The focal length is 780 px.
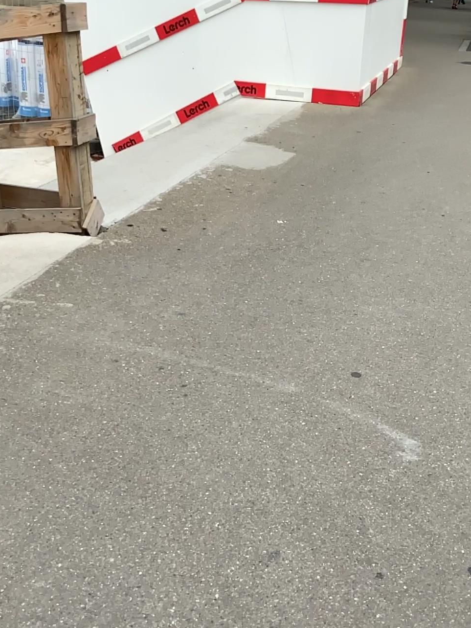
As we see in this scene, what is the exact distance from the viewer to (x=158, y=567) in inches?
74.6

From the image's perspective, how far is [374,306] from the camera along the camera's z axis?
3400 mm

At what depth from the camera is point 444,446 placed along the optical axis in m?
2.43

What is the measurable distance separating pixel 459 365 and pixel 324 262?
1104 mm

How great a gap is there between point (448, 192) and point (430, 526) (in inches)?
131

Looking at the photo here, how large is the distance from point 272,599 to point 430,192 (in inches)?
144

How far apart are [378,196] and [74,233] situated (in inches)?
75.8

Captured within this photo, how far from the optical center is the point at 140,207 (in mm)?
4507

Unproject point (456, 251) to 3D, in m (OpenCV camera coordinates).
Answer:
(1.16, -0.33, 4.09)

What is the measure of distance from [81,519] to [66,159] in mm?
2452

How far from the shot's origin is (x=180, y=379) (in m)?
2.75

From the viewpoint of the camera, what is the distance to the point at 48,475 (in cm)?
221

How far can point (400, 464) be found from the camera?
233 cm

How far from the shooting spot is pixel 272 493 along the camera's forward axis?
7.16 feet

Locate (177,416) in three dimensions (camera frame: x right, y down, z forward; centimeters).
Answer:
(-19, 34, 253)

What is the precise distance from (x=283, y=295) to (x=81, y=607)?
1944 mm

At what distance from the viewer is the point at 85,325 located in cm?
311

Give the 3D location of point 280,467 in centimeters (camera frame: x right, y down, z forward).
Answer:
(13, 46, 229)
